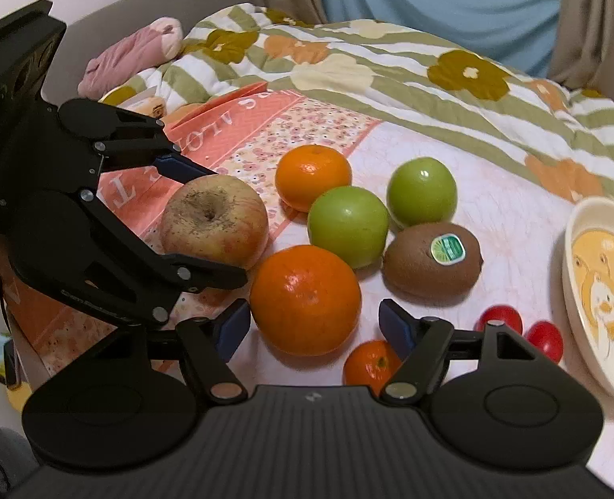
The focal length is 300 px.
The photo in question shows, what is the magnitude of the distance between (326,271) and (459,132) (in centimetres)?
57.7

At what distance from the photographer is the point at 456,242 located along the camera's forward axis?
0.161 m

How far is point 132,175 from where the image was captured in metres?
0.232

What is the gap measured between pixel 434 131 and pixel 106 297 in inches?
25.63

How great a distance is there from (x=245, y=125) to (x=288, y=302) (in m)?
0.249

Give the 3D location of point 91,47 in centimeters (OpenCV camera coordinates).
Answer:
(-74.4, -67.7, 62.6)

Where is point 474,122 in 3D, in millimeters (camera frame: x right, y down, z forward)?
(391, -292, 566)

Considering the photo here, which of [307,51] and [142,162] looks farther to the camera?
[307,51]

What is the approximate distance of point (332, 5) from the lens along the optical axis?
3.707ft

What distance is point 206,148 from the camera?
0.970 feet

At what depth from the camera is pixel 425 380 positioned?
62 mm

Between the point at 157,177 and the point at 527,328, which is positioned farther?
the point at 157,177

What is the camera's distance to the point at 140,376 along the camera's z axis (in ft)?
0.189

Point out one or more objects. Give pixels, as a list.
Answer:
- bowl (571, 276)

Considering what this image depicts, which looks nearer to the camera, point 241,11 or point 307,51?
point 307,51

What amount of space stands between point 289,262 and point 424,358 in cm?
9.6

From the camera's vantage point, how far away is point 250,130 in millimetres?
312

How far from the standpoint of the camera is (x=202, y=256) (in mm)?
157
